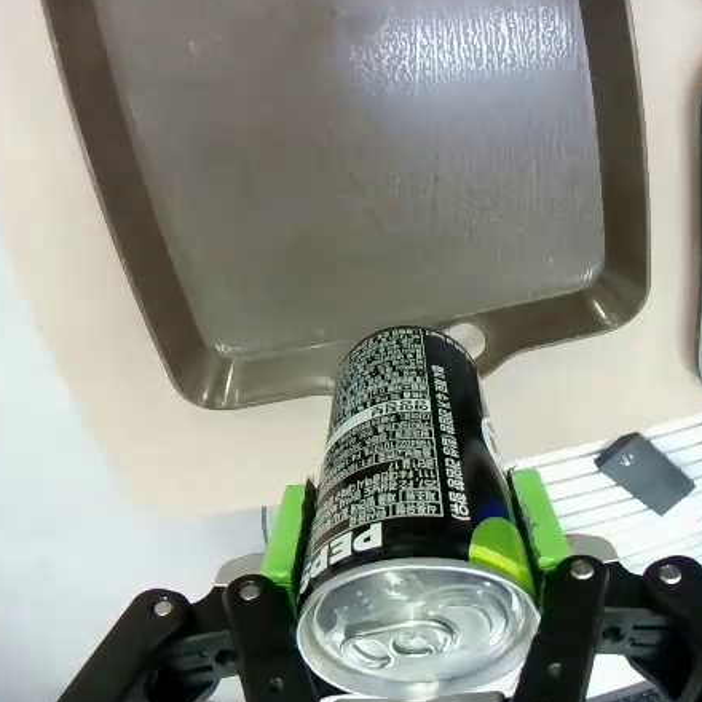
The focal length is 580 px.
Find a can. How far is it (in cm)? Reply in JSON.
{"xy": [417, 611], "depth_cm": 10.3}
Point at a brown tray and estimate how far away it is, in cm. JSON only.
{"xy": [347, 141], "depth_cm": 28.6}
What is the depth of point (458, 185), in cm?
30.3
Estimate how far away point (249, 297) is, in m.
0.326
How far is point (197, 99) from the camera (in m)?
0.266
